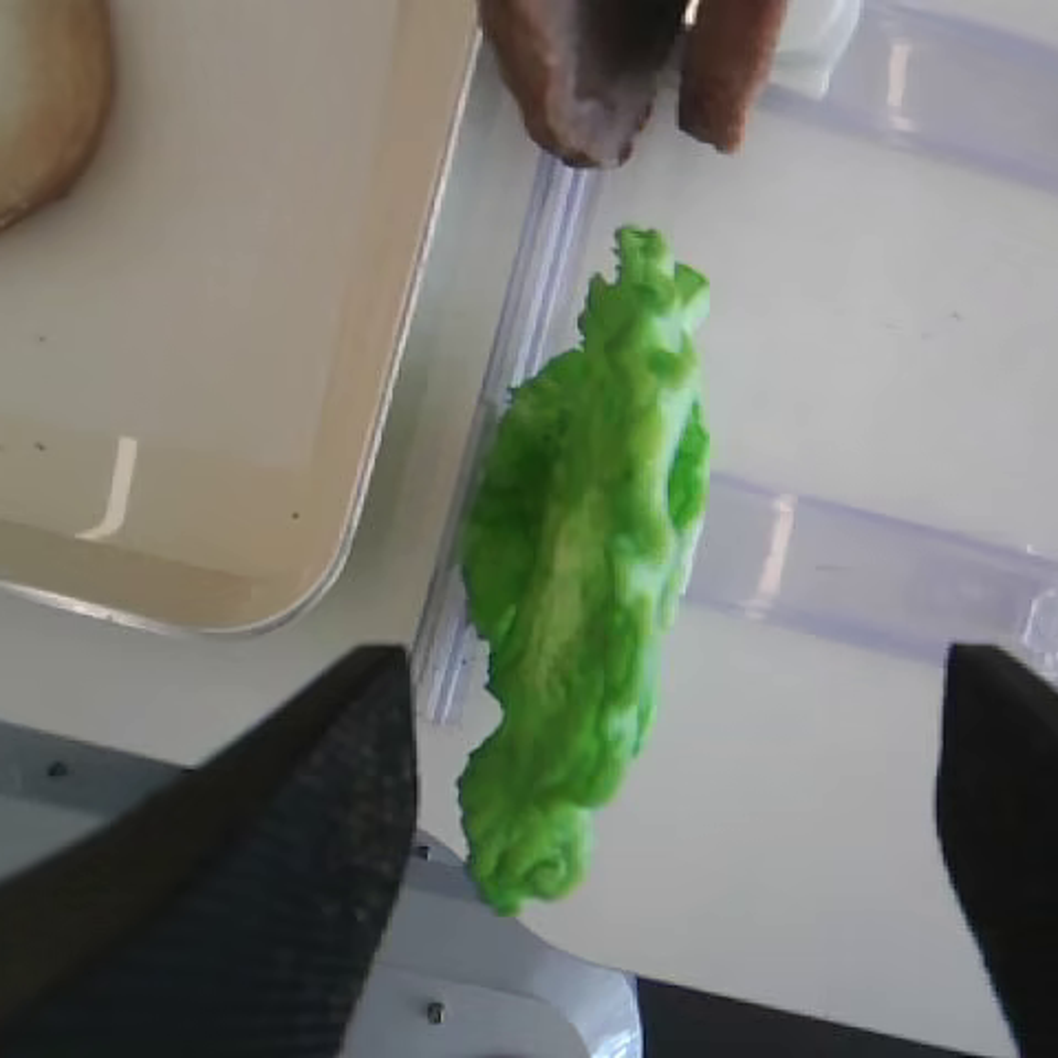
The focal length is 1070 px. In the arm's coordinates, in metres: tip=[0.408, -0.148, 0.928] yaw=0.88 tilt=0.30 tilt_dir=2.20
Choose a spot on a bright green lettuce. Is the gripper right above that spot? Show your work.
Bright green lettuce: at (558, 574)
Where the gripper would land: (663, 667)
Offset right in the picture ≈ -0.015 m
Offset up in the picture ≈ 0.001 m
Picture right, in the arm's axes = (cos(yaw), sin(yaw)) = (cos(0.88), sin(0.88)) = (0.637, 0.771)
Picture up, in the arm's axes = (-sin(yaw), cos(yaw)) = (-0.771, 0.637)
Move = offset right × picture right + offset up × picture up = -0.015 × (0.637, 0.771) + 0.001 × (-0.771, 0.637) = (-0.010, -0.011) m
Target = tip + move = (0.408, -0.148) + (-0.010, -0.011) = (0.398, -0.159) m
Length of the move = √((-0.010)² + (-0.011)²) = 0.015 m
Lined up (within 0.02 m)? 0.015 < 0.02, so yes
